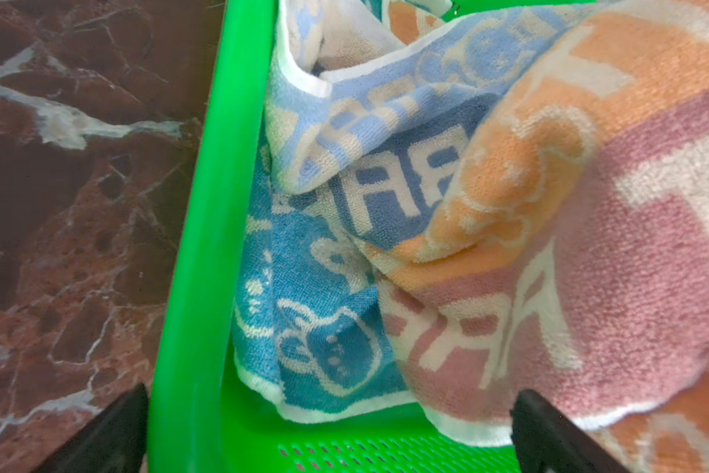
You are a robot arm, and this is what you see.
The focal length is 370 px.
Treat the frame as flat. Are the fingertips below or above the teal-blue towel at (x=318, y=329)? below
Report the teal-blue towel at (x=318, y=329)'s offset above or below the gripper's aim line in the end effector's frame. down: 3.4 cm
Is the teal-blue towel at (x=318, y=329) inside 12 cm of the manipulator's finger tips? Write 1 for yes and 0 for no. 1
